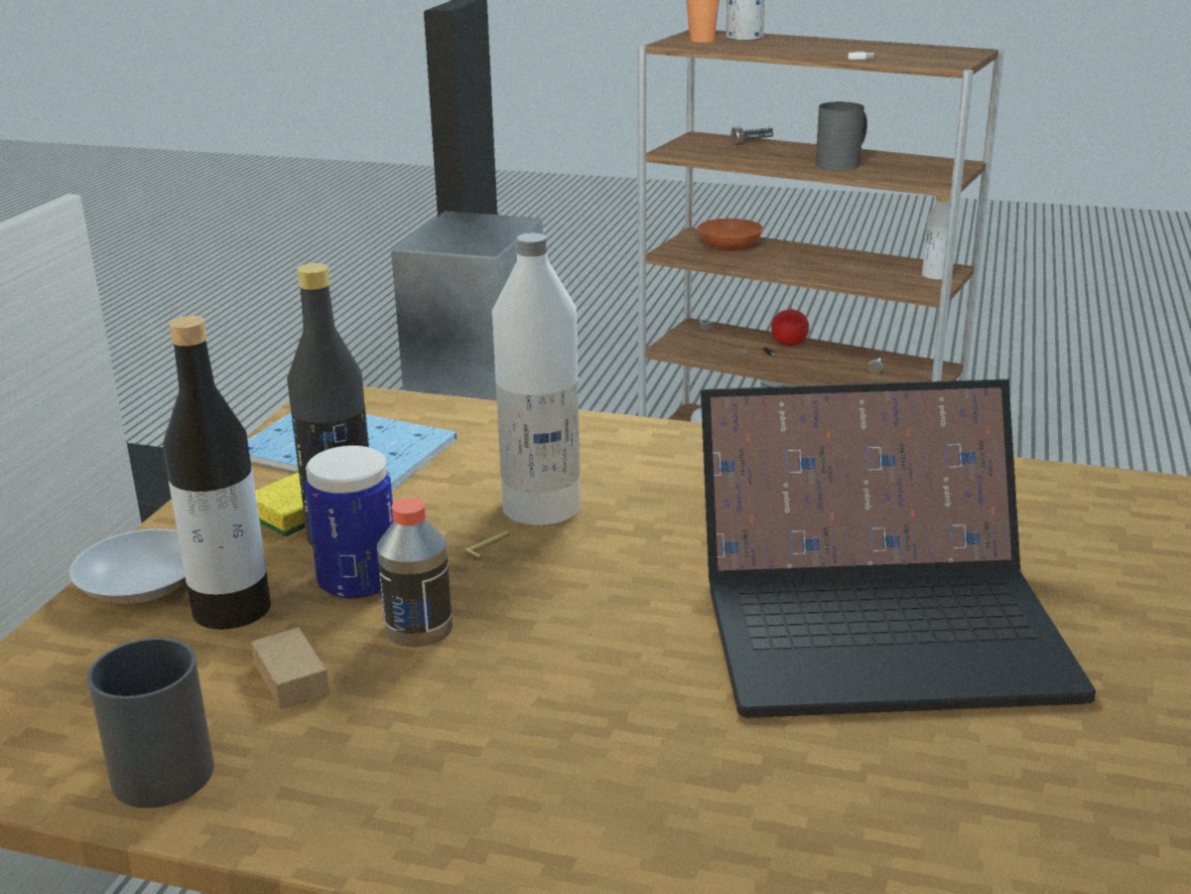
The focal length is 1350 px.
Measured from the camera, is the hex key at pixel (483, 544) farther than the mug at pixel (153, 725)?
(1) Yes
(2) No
(1)

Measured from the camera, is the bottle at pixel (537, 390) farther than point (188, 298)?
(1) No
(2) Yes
(1)

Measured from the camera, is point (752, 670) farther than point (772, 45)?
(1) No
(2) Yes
(1)

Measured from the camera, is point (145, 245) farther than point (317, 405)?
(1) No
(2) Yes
(2)

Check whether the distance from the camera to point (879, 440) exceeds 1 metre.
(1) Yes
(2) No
(1)

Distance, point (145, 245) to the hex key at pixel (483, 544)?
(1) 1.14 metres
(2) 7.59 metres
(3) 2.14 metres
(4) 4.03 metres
(4)

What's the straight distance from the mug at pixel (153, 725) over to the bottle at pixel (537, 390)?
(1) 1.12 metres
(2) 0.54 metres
(2)

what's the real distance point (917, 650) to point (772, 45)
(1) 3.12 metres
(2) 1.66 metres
(2)

